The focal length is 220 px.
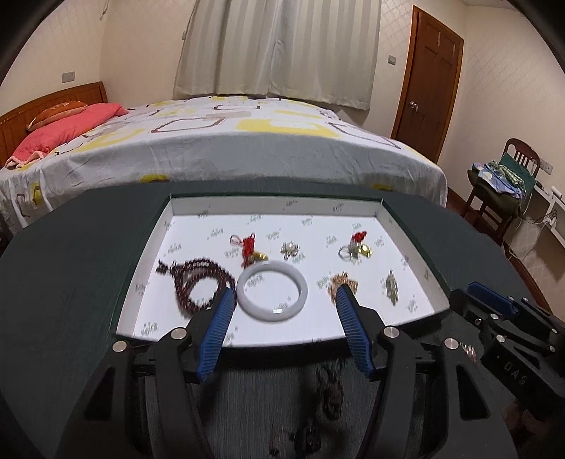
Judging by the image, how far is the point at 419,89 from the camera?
1.478 m

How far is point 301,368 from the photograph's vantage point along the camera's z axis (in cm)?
15.3

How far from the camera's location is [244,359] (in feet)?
0.505

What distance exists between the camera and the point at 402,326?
15.5 cm

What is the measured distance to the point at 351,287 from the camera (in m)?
0.222

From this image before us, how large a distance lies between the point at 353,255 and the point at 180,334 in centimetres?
23.1

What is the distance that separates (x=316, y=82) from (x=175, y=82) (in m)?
1.195

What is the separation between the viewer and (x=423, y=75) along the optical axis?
1.374m

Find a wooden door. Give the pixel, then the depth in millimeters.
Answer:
(427,85), 1438 millimeters

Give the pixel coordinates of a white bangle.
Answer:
[272, 293]

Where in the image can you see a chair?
(498, 199)

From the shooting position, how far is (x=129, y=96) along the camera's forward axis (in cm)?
126.7

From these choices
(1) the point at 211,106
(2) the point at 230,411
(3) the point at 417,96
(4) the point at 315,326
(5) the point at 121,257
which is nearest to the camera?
(2) the point at 230,411

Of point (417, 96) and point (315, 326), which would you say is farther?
point (417, 96)

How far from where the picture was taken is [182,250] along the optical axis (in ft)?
0.784

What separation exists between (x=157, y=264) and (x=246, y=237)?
0.111m

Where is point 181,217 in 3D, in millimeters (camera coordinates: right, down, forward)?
(-150, -27, 287)

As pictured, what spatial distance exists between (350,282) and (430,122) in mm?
2488

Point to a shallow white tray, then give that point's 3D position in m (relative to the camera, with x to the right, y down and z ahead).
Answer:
(396, 215), at (0.166, -0.031, 0.293)

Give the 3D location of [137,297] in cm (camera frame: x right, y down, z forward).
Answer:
(-14.5, 6.0, 16.9)

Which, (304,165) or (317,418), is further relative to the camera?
(304,165)

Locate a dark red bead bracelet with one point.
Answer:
[198, 286]
